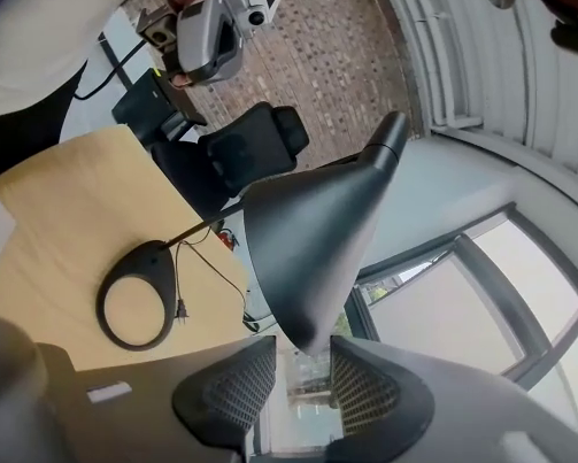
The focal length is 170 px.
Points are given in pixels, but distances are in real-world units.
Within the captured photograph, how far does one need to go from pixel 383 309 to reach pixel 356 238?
110.4cm

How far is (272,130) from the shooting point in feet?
3.783

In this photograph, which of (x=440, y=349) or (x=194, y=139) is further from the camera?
(x=194, y=139)

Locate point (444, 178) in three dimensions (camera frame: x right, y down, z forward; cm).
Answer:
(108.4, -40.6, 95.5)

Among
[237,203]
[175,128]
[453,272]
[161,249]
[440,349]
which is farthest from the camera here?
[175,128]

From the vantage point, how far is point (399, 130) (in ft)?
0.542

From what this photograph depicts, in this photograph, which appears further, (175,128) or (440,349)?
(175,128)

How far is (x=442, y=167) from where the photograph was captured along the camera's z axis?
1.047 m

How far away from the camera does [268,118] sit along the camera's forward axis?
3.643ft

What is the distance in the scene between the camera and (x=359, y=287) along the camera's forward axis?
0.968m

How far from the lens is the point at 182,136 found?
885 mm

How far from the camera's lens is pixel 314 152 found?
66.45 inches

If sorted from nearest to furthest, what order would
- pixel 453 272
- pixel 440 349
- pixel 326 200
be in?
pixel 326 200 < pixel 440 349 < pixel 453 272

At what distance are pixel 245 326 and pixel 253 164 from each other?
3.488ft

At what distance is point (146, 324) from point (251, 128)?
4.058 feet

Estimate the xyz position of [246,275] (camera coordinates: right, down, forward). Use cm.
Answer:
(-16.2, 16.2, 63.3)

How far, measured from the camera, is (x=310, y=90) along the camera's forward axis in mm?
1341

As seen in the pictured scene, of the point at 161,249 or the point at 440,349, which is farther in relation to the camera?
the point at 440,349

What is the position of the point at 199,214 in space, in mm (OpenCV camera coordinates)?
(-496, -102, 917)

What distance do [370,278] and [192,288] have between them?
0.955 m

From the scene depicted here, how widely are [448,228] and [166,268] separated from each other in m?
1.408

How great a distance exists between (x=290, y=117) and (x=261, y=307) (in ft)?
4.067

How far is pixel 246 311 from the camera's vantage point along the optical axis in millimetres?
875
